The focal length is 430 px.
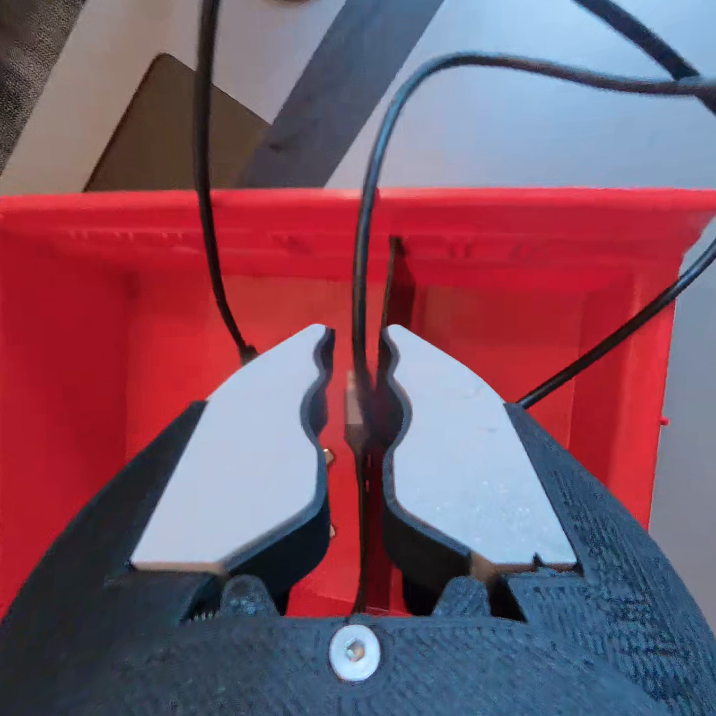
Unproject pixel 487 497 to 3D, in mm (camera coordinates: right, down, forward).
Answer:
(22, 24, 73)

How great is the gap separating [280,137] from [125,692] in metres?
0.26

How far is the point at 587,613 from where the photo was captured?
57 mm

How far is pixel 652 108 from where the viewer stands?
20.2 cm

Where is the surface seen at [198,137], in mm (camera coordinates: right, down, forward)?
(-52, -71, 138)

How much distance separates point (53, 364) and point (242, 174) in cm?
14.8

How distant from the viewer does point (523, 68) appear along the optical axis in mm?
208

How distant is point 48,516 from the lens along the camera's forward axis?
232 mm

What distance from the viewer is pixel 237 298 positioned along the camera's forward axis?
0.25m

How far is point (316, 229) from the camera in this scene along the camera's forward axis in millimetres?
161

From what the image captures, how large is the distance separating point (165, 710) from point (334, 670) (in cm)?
1.8

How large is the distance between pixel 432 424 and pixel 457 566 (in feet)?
0.10

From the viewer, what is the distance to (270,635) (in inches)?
2.01

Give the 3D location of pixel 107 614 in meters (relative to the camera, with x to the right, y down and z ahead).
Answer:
(-0.033, 0.034, 0.056)

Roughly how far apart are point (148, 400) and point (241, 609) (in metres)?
0.24

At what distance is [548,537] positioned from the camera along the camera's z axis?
67mm

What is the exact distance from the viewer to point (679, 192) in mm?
115
